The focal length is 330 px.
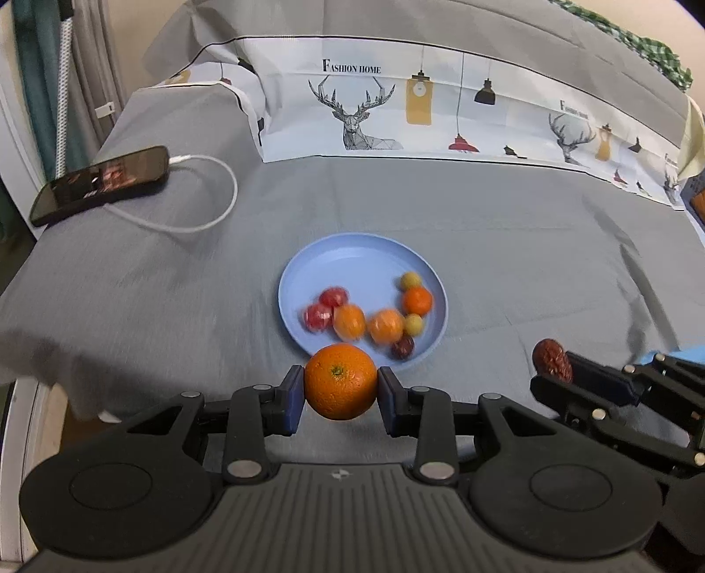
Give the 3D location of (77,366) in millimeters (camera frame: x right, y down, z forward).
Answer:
(-195, 53, 177)

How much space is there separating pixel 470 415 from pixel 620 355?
484 mm

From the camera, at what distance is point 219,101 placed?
413mm

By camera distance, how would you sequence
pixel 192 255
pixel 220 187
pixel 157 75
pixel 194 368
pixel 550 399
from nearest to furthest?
pixel 550 399 < pixel 194 368 < pixel 192 255 < pixel 220 187 < pixel 157 75

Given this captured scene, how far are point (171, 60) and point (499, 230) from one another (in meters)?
0.79

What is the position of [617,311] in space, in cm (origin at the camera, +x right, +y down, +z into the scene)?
(47.4, 3.0, 41.9)

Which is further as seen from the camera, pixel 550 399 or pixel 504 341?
pixel 504 341

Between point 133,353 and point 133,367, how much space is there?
1.0 centimetres

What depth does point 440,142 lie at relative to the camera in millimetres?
666

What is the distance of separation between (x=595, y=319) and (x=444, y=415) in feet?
1.62

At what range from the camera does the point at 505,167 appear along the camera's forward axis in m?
0.64

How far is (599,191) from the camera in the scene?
0.64m

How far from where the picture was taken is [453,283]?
435mm

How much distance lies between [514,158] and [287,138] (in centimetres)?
52.3

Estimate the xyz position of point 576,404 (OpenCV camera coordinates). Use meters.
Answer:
(0.117, 0.055, 0.127)

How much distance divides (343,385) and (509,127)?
0.83 metres

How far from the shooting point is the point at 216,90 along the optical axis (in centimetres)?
41.4

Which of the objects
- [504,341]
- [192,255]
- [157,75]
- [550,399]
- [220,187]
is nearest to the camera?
[550,399]

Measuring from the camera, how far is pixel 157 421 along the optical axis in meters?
0.08

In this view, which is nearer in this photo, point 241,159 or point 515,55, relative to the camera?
point 241,159

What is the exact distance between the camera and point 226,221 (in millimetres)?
403

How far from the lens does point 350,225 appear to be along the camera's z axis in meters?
0.49

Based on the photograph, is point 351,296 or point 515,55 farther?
point 515,55
